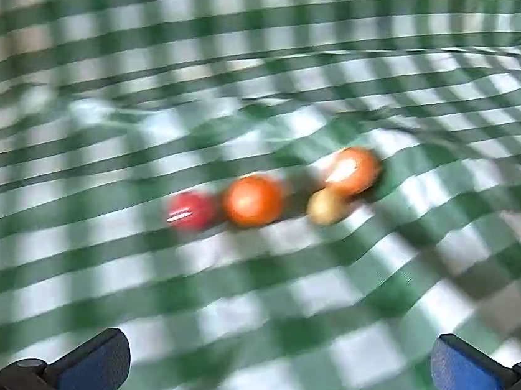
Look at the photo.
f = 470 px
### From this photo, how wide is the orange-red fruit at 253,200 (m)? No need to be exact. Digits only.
0.04

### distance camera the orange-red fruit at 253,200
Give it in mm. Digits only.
325

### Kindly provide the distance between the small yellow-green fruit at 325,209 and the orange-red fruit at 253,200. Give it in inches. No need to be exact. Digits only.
2

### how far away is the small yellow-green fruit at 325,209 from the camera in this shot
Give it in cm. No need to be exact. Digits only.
33

